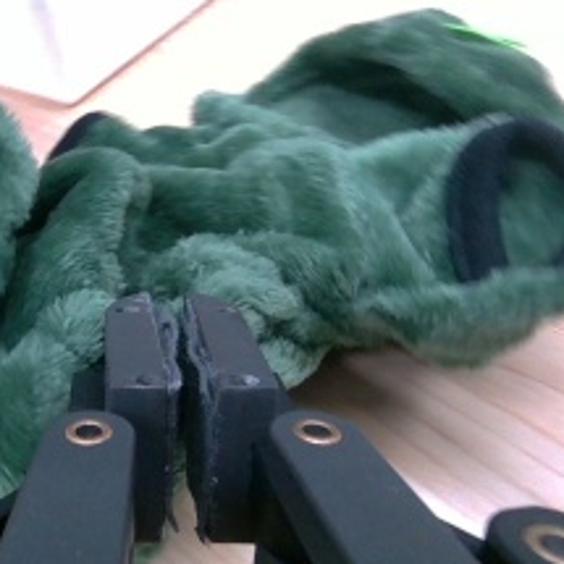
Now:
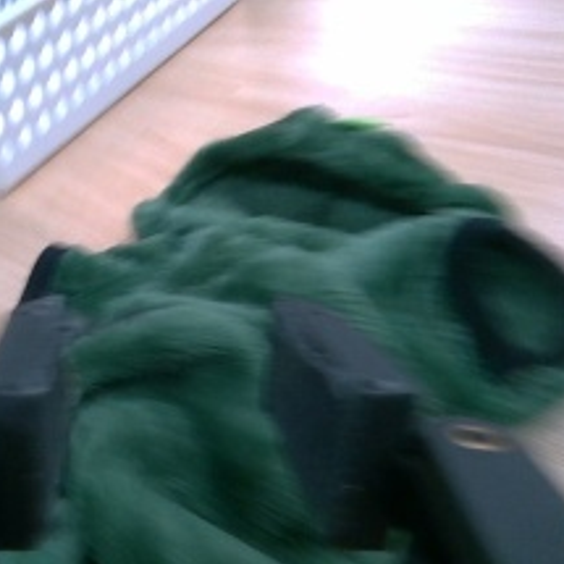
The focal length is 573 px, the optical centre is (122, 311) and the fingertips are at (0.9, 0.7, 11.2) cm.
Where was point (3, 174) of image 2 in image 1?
[74, 88]
